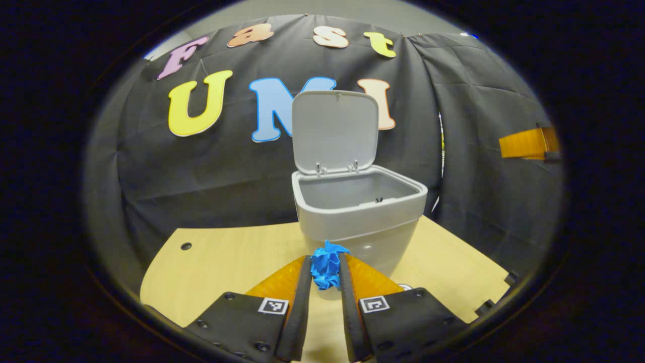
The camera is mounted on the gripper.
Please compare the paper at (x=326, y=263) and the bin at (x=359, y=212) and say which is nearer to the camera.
paper

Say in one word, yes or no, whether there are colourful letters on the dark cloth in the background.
Yes

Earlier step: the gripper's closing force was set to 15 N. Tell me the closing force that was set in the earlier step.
15 N

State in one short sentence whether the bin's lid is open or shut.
The bin's lid is open.

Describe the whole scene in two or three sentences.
A gripper with orange and black fingers holds a crumpled blue item in front of a grey bin on a light wooden table. Behind the table hangs a dark cloth decorated with colourful letters.

